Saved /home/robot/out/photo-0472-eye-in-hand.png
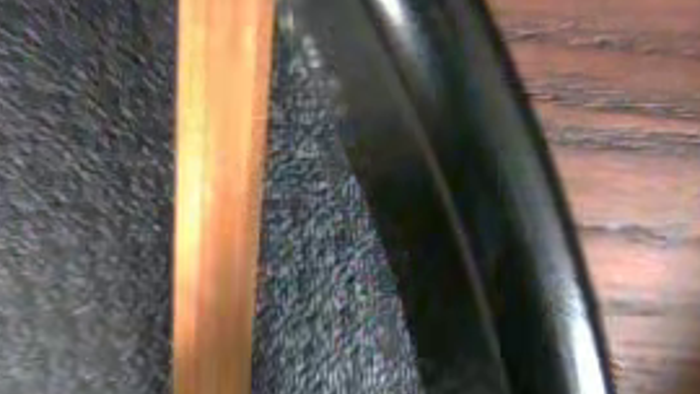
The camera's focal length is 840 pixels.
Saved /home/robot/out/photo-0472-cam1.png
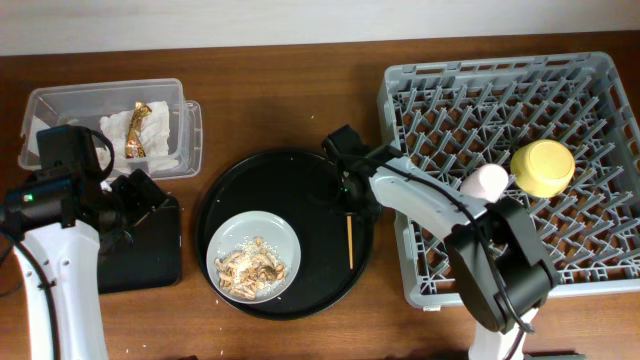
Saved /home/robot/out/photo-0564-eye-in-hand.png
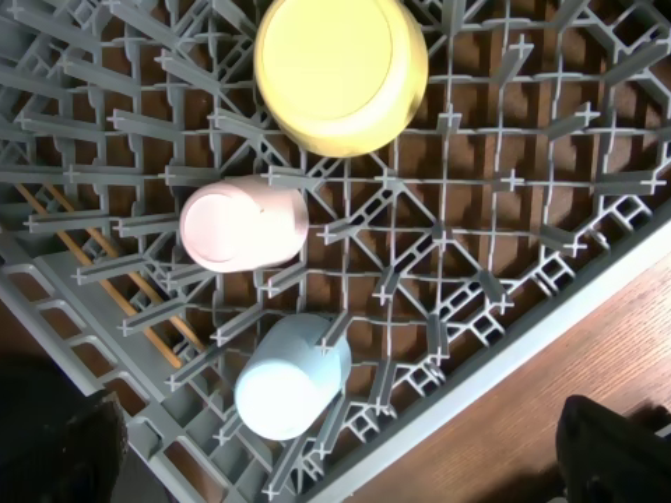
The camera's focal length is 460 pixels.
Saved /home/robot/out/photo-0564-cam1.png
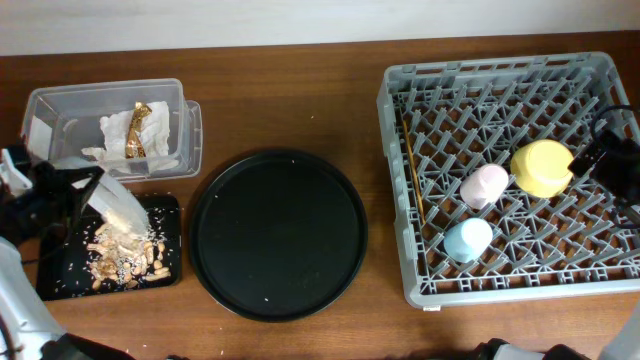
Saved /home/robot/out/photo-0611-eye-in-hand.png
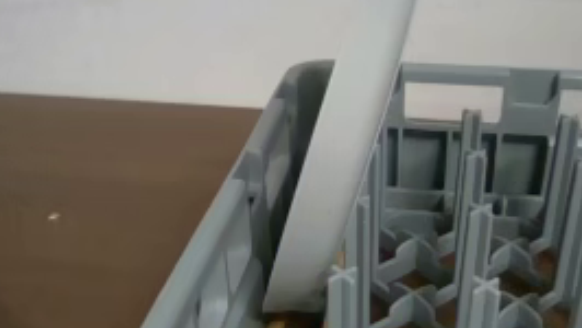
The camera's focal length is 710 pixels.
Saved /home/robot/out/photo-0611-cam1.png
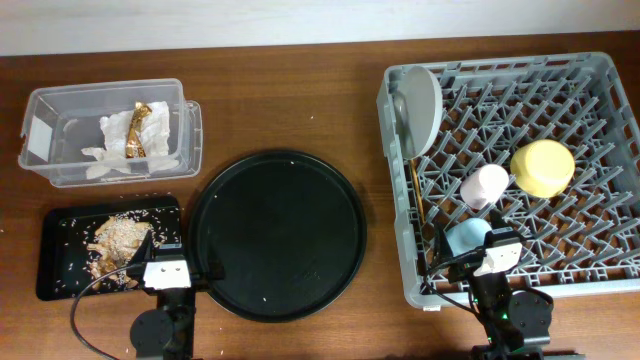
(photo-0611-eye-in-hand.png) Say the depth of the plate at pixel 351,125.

about 248 mm

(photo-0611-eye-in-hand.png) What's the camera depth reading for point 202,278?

about 262 mm

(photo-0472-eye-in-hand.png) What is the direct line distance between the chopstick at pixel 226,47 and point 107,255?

about 38 mm

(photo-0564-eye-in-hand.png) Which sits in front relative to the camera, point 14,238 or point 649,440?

point 649,440

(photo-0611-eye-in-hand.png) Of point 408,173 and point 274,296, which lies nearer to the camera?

point 274,296

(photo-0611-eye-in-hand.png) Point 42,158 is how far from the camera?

about 578 mm

